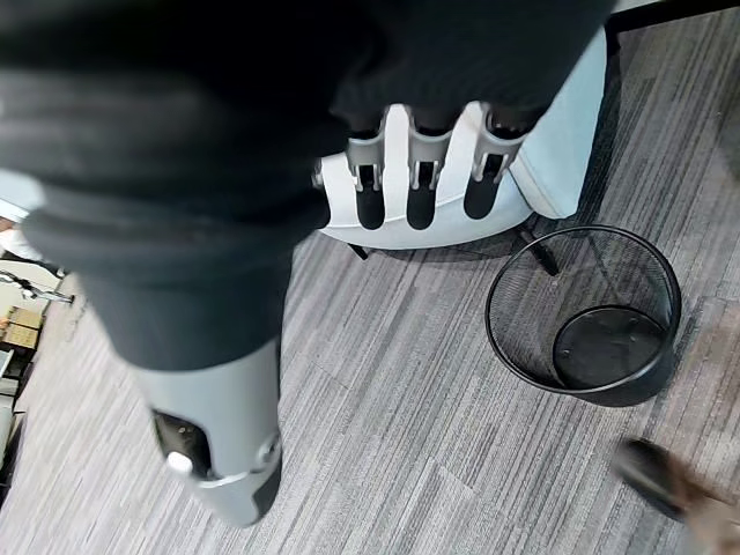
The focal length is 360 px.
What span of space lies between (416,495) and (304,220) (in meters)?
0.82

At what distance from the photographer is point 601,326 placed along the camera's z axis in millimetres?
637

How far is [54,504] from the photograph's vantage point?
196.9cm

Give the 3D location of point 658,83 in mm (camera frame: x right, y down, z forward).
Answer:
(625, -433, 739)

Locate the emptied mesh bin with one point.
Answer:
(583, 311)

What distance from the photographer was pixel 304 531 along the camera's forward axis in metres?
0.90

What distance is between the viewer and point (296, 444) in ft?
3.38

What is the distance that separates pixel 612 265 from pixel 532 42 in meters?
0.74

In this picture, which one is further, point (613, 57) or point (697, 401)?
point (613, 57)

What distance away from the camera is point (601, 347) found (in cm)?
62.5

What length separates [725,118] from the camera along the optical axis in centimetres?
63.7

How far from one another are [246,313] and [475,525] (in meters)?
0.77

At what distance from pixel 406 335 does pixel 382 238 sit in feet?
0.85

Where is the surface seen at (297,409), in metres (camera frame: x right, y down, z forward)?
(-0.163, 0.340, 1.081)

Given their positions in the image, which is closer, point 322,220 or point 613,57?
point 322,220

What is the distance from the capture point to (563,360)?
2.148 ft

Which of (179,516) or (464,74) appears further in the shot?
(179,516)

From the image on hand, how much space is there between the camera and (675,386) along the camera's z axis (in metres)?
0.56
